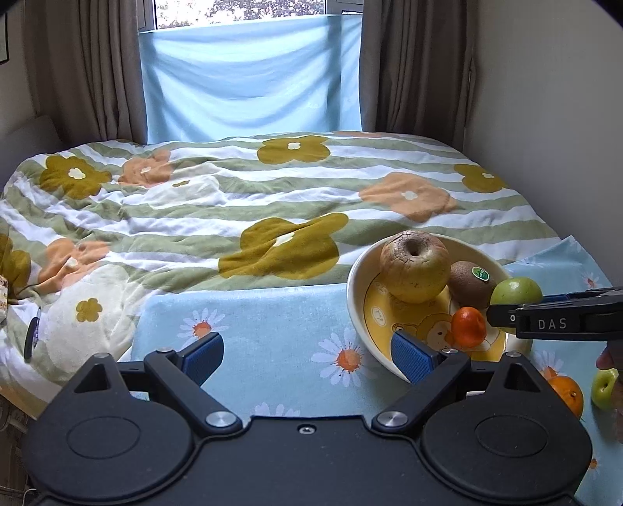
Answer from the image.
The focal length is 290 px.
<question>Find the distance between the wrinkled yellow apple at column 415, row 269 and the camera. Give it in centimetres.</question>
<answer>24.9 cm</answer>
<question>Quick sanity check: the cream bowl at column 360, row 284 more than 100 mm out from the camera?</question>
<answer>Yes</answer>
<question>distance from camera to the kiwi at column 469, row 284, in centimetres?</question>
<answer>26.6 cm</answer>
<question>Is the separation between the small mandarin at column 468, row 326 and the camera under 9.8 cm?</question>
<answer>No</answer>
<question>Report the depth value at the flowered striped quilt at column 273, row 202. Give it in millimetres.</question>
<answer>787 mm</answer>
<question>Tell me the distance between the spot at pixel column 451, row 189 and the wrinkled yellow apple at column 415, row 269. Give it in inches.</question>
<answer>29.5 in</answer>
